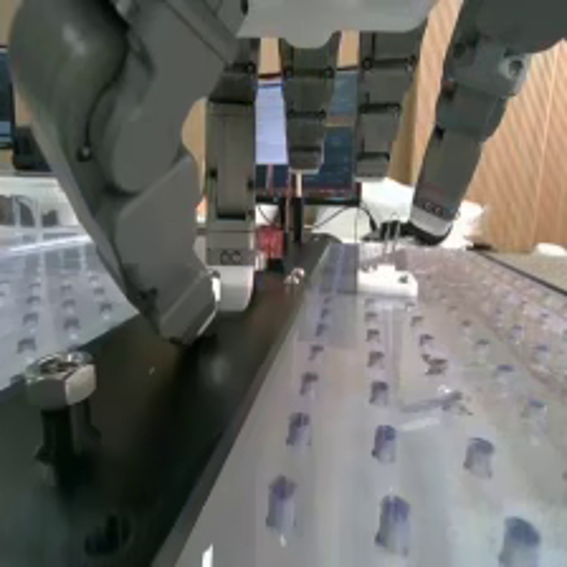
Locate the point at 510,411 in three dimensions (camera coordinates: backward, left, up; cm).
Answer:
(-10.9, -7.0, -3.1)

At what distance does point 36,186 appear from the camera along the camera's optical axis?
1.123 m

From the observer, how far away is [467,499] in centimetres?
7.7

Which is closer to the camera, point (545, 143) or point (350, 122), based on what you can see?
point (350, 122)

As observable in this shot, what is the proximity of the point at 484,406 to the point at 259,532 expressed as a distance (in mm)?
82

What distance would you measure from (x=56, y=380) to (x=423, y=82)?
2.672 meters

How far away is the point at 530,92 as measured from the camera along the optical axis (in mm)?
2267

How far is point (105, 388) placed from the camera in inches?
4.02

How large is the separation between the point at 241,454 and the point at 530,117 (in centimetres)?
286.6

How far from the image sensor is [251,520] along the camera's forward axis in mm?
71

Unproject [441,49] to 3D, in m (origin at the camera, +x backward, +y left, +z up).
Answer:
(-2.300, -1.033, 1.174)

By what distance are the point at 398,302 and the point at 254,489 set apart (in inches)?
6.23

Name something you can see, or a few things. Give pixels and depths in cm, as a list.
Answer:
- silvery nut (59, 378): 7.3 cm

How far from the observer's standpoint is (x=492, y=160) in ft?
7.658

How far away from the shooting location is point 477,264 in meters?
0.345

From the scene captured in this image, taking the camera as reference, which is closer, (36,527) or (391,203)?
(36,527)

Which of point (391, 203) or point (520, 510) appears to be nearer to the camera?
point (520, 510)

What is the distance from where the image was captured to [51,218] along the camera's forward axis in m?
1.082
